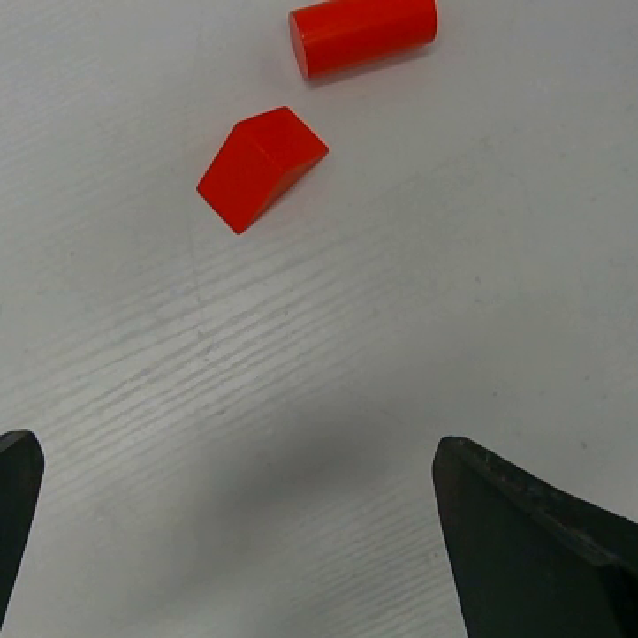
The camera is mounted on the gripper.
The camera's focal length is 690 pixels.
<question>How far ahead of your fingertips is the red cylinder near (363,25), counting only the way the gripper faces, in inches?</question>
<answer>6.7</answer>
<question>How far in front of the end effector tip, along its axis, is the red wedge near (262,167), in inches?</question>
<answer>5.1</answer>
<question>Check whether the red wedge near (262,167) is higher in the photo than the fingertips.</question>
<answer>yes</answer>
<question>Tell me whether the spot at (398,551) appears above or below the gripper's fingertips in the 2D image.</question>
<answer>below</answer>
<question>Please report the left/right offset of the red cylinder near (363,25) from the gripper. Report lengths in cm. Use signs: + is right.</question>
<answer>+4.1</answer>
